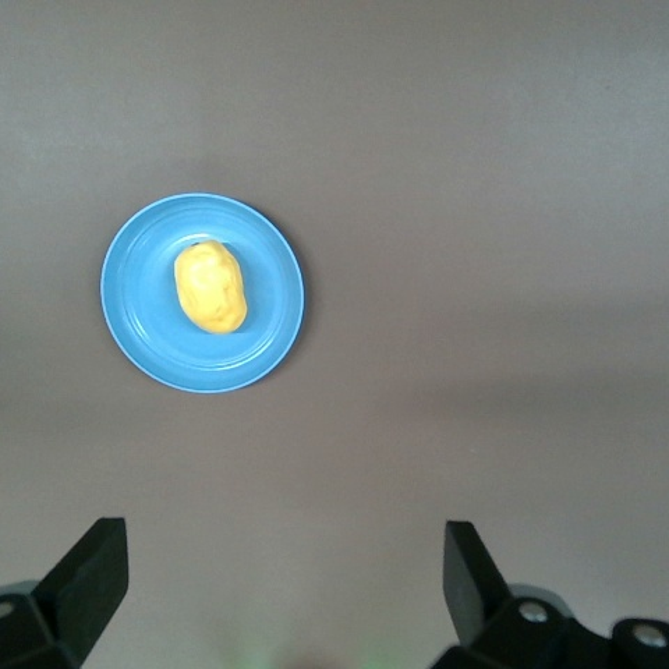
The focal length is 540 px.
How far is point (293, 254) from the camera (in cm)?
52.2
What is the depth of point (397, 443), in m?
0.591
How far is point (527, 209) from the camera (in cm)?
53.1
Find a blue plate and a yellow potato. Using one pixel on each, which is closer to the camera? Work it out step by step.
Blue plate: at (188, 358), depth ≈ 55.8 cm
Yellow potato: at (206, 268), depth ≈ 49.4 cm
Compare the depths: 49.4 < 55.8
Answer: yellow potato
